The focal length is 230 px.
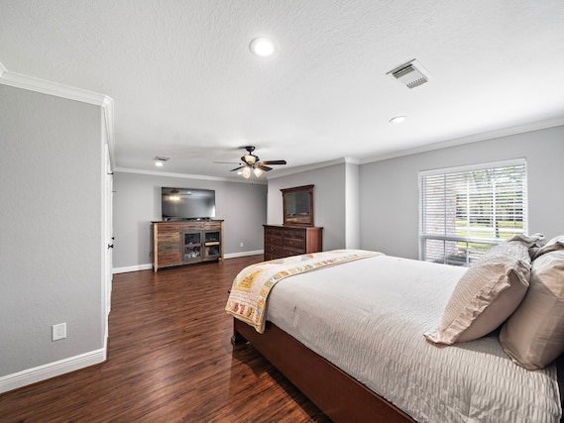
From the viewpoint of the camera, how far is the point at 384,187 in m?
4.34

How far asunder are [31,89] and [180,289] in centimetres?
327

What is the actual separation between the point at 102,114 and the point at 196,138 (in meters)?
1.23

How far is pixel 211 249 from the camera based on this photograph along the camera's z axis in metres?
6.28

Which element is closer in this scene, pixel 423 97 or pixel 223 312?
pixel 423 97

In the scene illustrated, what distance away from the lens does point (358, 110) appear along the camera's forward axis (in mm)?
2437

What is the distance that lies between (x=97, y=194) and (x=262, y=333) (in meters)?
1.93

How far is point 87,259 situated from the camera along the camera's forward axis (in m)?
2.10

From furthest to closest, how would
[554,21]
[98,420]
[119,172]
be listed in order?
1. [119,172]
2. [98,420]
3. [554,21]

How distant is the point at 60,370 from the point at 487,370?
9.66 feet

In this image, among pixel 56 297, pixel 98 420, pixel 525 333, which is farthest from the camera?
pixel 56 297

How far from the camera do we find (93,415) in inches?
62.2

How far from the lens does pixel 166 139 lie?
335cm

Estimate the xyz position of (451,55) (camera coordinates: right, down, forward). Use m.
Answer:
(1.15, -1.06, 1.56)

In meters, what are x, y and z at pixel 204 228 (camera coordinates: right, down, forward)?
(-2.00, 0.44, 6.13)

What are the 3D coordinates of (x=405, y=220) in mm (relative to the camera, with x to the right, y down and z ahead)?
(2154, 153, 4007)

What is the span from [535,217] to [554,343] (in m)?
2.83

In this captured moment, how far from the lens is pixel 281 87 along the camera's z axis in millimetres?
1979

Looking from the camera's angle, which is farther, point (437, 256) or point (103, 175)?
point (437, 256)

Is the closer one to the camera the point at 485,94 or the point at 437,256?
the point at 485,94

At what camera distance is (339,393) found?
4.55ft

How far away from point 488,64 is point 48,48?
9.81ft

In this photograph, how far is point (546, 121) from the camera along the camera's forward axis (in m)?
2.63
